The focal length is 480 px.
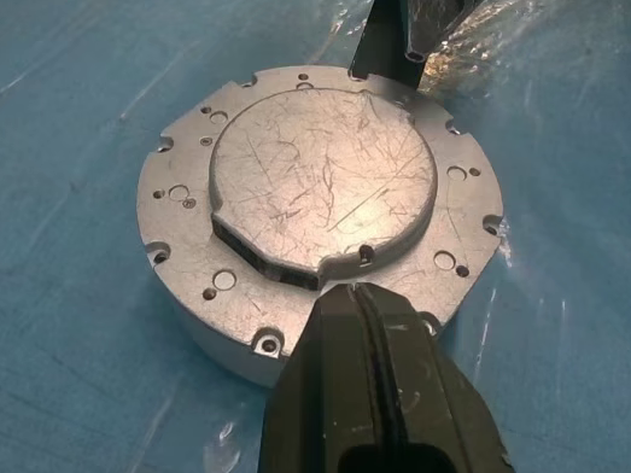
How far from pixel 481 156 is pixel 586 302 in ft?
0.204

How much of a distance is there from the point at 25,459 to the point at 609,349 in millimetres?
170

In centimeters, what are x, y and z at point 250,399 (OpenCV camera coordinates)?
(-1.8, 4.6, 13.1)

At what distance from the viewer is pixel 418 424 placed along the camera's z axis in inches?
2.31

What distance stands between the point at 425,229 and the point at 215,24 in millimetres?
186

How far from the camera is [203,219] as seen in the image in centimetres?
12.2

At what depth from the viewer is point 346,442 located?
0.186 feet

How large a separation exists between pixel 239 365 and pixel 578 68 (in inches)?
8.71

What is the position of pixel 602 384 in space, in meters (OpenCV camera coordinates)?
(0.085, 0.044, 0.140)

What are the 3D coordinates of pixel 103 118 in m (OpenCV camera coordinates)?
(-0.090, -0.050, 0.201)

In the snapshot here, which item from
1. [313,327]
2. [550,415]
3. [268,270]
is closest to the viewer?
[313,327]

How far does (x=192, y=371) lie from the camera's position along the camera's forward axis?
13.5cm

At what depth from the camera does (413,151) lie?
132 millimetres

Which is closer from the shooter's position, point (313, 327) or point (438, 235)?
point (313, 327)

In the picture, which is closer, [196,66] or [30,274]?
[30,274]

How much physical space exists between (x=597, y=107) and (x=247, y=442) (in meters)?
0.205

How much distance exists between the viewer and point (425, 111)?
14.8cm

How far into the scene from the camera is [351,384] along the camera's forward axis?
6.4cm

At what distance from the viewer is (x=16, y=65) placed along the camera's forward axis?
8.83 inches

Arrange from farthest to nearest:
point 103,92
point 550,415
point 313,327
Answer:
1. point 103,92
2. point 550,415
3. point 313,327

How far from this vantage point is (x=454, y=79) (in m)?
0.225

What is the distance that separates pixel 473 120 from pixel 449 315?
0.419 ft

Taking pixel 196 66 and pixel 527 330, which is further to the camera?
pixel 196 66
